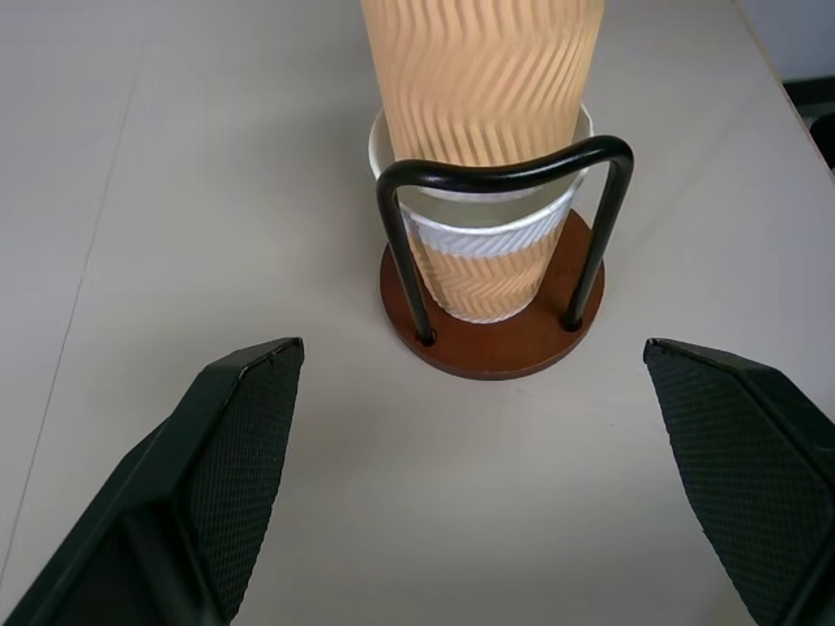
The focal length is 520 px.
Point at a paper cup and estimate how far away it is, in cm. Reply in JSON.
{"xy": [483, 77], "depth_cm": 11.9}
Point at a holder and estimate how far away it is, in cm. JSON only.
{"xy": [519, 346], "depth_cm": 22.3}
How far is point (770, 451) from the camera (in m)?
0.07
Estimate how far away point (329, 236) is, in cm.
27.2
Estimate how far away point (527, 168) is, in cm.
12.2
